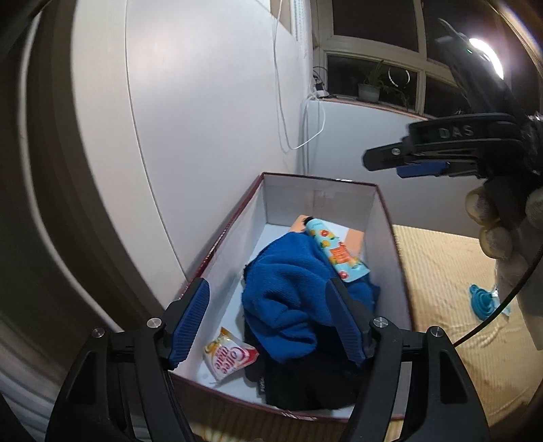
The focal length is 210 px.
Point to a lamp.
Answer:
(491,53)

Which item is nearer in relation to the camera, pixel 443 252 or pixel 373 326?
pixel 373 326

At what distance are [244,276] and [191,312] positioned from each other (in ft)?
0.59

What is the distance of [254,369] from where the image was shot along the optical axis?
0.17 m

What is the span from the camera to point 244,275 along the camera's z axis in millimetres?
265

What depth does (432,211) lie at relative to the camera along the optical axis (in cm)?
63.1

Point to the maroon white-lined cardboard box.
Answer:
(385,235)

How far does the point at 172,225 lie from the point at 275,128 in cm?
29.7

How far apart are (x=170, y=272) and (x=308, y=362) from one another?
0.455 ft

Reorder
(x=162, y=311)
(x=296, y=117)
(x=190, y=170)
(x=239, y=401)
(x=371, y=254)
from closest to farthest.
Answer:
(x=239, y=401) → (x=162, y=311) → (x=190, y=170) → (x=371, y=254) → (x=296, y=117)

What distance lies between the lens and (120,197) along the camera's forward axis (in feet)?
0.30

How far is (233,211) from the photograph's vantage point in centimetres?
25.8

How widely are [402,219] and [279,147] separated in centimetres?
59.6

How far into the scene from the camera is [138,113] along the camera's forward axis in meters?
0.09

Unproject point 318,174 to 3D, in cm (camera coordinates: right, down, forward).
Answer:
(18.3, -18.4, 72.0)

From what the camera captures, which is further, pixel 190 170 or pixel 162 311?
pixel 190 170

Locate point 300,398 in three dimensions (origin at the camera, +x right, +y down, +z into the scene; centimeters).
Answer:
(2.8, 14.5, 13.0)

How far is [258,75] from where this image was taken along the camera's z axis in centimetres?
24.5

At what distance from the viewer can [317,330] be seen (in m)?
0.17
